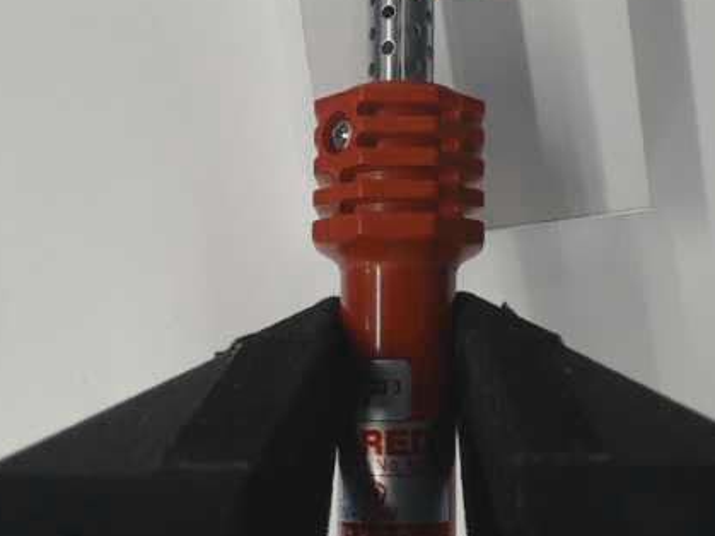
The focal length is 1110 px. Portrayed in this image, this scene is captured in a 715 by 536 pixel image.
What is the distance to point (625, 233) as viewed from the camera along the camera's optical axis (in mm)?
205

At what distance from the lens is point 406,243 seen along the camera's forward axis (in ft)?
0.483

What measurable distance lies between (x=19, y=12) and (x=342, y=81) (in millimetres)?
65

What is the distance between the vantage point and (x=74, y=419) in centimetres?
21.1

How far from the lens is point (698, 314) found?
0.673 feet

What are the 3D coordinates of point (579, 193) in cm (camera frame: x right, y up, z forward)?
(3.8, 1.3, 18.7)

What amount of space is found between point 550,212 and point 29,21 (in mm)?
102

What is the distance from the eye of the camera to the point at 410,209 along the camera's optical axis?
150 millimetres

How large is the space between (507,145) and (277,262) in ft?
0.162

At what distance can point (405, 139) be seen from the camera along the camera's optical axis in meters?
0.150

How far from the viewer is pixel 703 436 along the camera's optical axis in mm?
91

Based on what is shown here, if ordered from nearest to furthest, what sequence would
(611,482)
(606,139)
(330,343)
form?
(611,482) → (330,343) → (606,139)

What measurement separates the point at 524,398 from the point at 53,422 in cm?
13.1

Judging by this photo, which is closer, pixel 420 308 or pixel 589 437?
pixel 589 437

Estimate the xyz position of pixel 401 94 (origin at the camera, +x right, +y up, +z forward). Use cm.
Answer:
(0.6, 2.3, 15.0)

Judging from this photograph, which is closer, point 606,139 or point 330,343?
point 330,343

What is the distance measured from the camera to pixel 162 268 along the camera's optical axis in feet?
0.685

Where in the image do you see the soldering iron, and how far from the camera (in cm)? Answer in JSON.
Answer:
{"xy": [398, 205], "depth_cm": 15.0}
